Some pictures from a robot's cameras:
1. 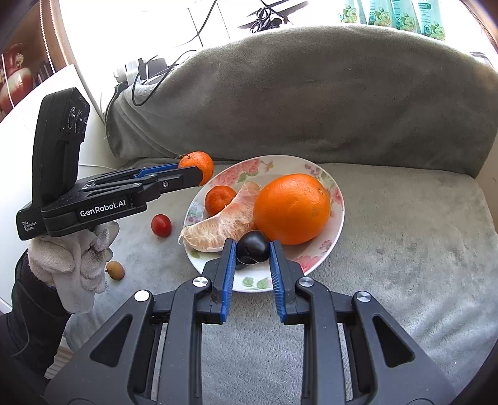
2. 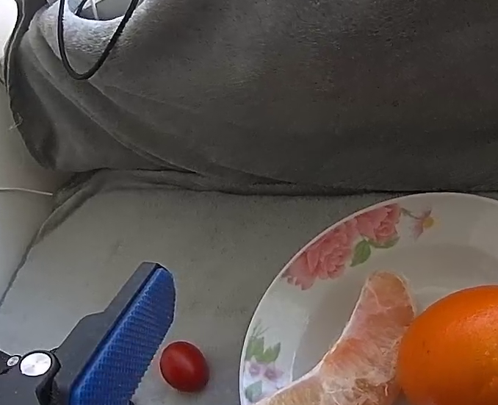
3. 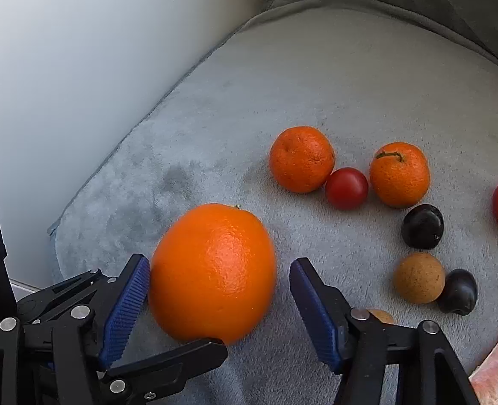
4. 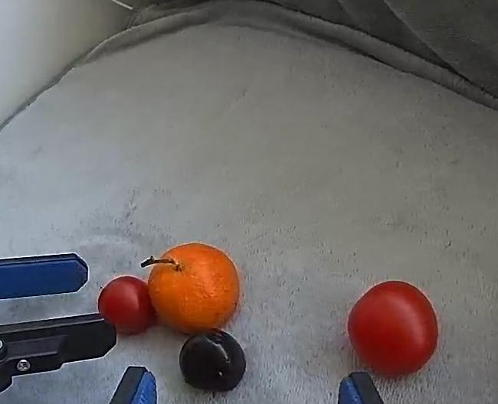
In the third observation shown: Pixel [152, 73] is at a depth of 26.2 cm.
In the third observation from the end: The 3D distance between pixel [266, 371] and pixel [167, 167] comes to 25.0 cm.
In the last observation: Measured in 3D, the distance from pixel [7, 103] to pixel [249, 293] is 28.4 cm.
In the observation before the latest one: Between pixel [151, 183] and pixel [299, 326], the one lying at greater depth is pixel [151, 183].
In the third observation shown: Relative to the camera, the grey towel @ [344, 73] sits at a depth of 19.2 cm.
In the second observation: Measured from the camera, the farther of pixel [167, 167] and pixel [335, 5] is pixel [167, 167].
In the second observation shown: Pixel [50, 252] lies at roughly 48.4 cm from the camera.
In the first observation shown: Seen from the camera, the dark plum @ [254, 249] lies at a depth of 11.5 cm.
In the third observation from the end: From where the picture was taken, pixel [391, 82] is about 21.3 cm away.
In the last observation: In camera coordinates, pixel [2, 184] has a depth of 29.1 cm.
